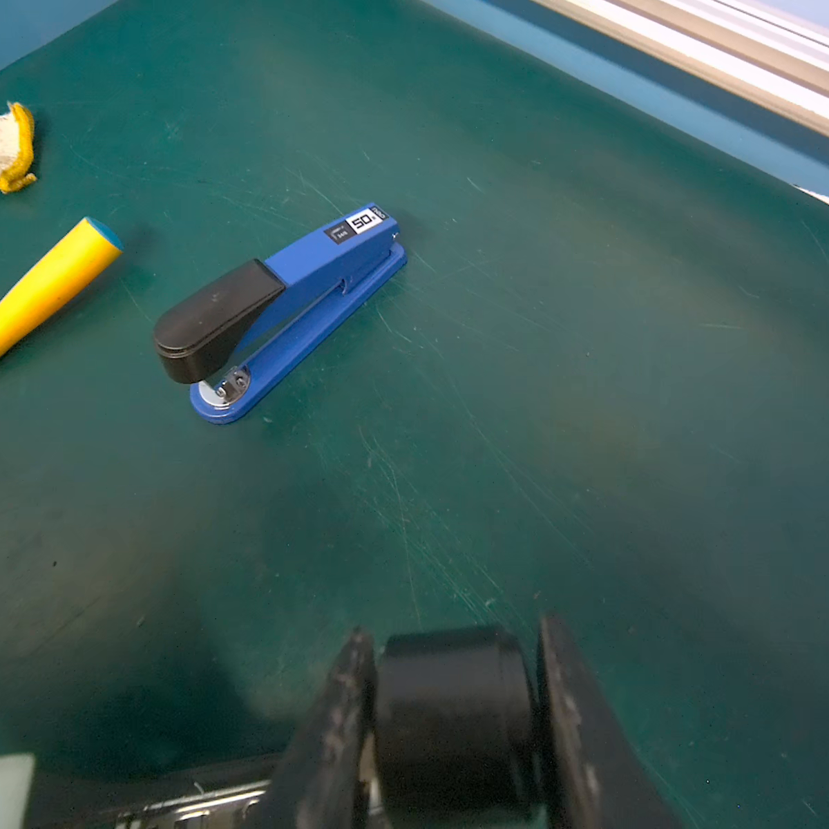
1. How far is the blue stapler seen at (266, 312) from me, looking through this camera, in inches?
Around 9.2 inches
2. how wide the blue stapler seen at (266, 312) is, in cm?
Around 5.8 centimeters
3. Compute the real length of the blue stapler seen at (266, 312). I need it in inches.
Around 5.6 inches
